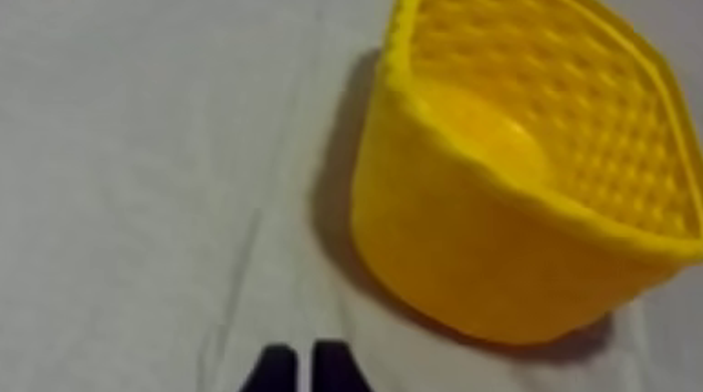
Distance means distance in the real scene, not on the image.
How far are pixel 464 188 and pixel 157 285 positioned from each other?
0.133 m

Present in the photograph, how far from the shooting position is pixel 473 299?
305 millimetres

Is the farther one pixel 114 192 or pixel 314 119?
pixel 314 119

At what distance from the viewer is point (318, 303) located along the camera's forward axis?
31.6 cm

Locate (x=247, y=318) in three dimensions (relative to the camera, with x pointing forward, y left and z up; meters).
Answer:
(0.297, 0.044, -0.052)

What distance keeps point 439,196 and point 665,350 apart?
0.212 meters

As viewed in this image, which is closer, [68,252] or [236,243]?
[68,252]

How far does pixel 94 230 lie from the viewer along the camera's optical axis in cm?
29.5

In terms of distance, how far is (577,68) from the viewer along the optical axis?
430 mm

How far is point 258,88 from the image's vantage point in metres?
0.397

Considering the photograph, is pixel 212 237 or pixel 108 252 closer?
pixel 108 252

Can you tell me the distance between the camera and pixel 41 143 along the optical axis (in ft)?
1.029

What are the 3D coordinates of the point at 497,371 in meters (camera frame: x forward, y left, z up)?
(0.330, -0.070, -0.084)

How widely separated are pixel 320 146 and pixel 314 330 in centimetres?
11.6

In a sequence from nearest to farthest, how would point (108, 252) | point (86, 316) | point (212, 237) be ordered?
point (86, 316) → point (108, 252) → point (212, 237)

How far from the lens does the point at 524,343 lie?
335 millimetres

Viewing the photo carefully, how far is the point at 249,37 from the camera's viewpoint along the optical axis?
1.397 feet

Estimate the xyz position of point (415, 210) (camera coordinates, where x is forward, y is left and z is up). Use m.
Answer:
(0.284, -0.026, -0.006)

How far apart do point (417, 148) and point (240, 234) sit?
0.340 ft

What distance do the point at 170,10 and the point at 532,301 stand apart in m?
0.273

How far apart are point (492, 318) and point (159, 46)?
0.771ft

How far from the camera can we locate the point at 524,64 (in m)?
0.442

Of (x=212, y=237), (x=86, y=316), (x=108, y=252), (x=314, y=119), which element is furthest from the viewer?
(x=314, y=119)
